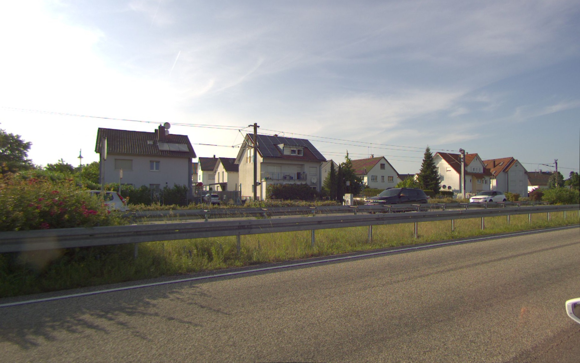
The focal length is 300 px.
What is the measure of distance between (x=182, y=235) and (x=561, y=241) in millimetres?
10165

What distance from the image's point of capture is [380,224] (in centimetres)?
1016

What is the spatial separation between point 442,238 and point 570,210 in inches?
605

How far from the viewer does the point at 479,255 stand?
21.3ft

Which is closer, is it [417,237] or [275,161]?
[417,237]

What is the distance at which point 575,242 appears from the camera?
26.9 feet

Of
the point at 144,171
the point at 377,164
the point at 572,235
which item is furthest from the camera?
the point at 377,164

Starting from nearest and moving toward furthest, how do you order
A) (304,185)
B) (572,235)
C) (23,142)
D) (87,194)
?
(87,194) → (572,235) → (304,185) → (23,142)

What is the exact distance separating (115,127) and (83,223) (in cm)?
4054

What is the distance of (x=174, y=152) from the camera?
38.1 metres

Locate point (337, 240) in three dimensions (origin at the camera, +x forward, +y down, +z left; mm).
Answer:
(7940, 1469, -1220)

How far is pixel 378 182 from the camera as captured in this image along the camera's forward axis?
6935 centimetres

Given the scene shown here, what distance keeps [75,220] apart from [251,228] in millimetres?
3129

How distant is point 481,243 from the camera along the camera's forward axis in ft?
25.9

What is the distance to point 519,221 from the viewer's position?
12225mm

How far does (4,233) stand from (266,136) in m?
45.9

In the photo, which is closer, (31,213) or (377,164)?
(31,213)

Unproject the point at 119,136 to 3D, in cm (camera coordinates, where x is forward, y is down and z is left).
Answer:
(3784, -577, 2194)

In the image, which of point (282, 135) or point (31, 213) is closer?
point (31, 213)

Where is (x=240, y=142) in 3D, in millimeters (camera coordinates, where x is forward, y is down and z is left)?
(50553, -6667, 8827)

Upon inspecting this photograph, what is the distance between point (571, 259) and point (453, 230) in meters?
3.46

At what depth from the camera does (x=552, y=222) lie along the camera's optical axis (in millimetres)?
12949

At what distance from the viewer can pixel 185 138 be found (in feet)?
141
